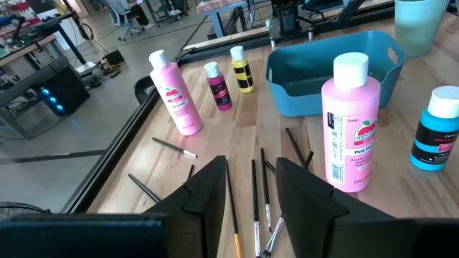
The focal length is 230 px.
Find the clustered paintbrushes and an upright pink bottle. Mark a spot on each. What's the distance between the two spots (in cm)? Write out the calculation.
Clustered paintbrushes: pixel (255, 191), depth ~ 31.4 cm
Upright pink bottle: pixel (350, 123), depth ~ 21.4 cm
Offset across the image ~ 11.8 cm
Depth offset = 31.4 - 21.4 = 10.0 cm
Straight-line distance = sqrt(offset across the image**2 + depth offset**2) = sqrt(11.8**2 + 10.0**2) = 15.5 cm
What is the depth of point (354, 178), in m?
0.26
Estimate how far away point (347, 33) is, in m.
0.62
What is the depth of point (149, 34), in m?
5.14
